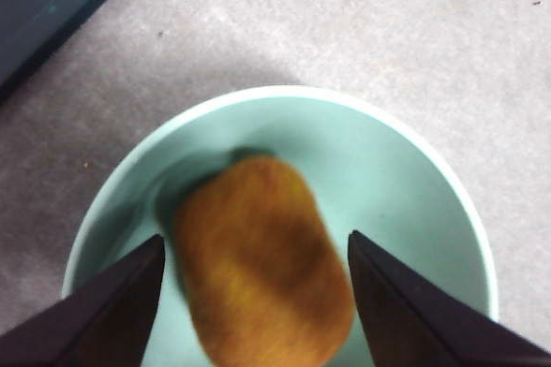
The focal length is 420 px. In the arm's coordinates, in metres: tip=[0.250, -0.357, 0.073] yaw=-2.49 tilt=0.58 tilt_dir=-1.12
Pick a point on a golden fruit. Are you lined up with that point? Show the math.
Golden fruit: at (260, 265)
Spot straight below the gripper: (259, 244)
Gap right in the picture: about 0.001 m
Gap up in the picture: about -0.006 m
Picture right, in the arm's axes = (cos(yaw), sin(yaw)) = (cos(-2.49), sin(-2.49)) = (-0.795, -0.606)
Picture up, in the arm's axes = (-sin(yaw), cos(yaw)) = (0.606, -0.795)
Move = gap right * picture right + gap up * picture up = 0.001 * (-0.795, -0.606) + (-0.006) * (0.606, -0.795) = (-0.004, 0.004) m
New position = tip + move = (0.250, -0.357) + (-0.004, 0.004) = (0.246, -0.353) m
Distance to move = sqrt((-0.004)^2 + 0.004^2) = 0.006 m
Lined up (within 0.02 m)? 0.006 < 0.02, so yes
